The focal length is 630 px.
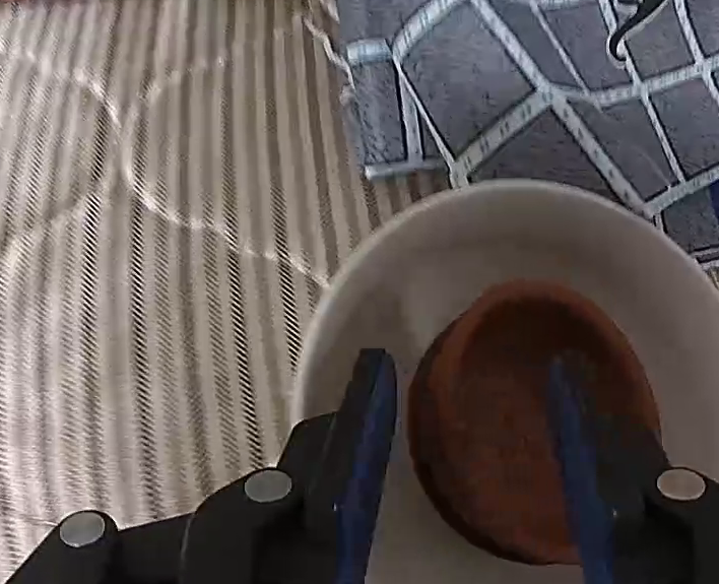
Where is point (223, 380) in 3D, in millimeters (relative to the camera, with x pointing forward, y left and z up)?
(183, 41, -27)

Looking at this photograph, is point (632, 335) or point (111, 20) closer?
point (632, 335)

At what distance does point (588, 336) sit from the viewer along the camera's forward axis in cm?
15.1

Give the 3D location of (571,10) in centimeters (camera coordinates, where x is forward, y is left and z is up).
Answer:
(20.5, -7.7, 10.4)

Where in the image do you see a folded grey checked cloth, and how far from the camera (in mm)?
(585, 53), 202 mm

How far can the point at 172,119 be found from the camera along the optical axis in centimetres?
21.0

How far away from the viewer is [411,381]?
5.94 inches

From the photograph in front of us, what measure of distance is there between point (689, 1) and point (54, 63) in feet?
0.855

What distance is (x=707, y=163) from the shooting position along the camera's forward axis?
8.43 inches

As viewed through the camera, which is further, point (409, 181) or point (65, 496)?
point (409, 181)

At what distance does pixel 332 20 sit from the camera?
0.239 meters

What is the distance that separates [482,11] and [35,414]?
0.590 ft

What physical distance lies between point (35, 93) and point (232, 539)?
197 millimetres

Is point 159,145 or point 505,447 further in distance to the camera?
point 159,145

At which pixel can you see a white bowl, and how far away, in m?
[402,256], 0.147 m

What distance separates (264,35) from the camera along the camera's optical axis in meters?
0.230

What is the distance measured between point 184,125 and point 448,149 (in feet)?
0.313

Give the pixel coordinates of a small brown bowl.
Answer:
(519, 418)

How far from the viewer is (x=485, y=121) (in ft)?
0.559

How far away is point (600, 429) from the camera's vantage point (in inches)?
3.47
